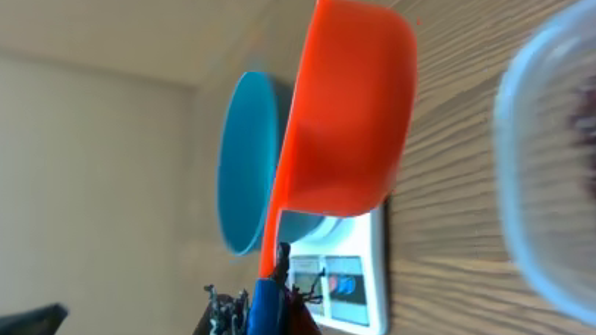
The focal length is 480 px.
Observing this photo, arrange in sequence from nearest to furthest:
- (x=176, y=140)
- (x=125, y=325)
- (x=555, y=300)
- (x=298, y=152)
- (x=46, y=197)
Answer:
(x=298, y=152)
(x=555, y=300)
(x=46, y=197)
(x=125, y=325)
(x=176, y=140)

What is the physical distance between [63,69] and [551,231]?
3.564ft

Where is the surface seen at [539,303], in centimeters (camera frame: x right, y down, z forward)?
(12.9, 7.3, 26.5)

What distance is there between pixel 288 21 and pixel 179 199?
64.7cm

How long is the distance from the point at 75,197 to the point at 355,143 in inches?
41.88

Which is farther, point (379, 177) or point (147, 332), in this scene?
point (147, 332)

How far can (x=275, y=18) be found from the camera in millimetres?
699

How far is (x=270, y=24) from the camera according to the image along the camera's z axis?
2.327 feet

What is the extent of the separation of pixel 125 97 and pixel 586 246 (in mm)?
1068

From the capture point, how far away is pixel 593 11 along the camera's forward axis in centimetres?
17.3

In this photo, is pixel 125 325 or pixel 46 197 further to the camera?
pixel 125 325

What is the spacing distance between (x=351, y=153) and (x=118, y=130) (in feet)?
3.52

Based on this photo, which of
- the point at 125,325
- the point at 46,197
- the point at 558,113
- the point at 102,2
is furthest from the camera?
the point at 125,325

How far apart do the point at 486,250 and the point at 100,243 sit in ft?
3.16

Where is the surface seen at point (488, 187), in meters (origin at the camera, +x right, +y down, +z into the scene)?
(0.118, 0.012, 0.304)

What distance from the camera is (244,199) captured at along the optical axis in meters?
0.49

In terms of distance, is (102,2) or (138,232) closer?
(102,2)

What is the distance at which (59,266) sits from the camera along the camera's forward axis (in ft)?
3.35

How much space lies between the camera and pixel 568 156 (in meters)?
0.21

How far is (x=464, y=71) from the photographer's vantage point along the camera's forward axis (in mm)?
333

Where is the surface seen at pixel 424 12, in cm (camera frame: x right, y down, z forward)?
(10.1, -12.4, 38.0)

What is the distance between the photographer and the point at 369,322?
37.5 cm

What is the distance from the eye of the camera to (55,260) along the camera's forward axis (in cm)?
101.6
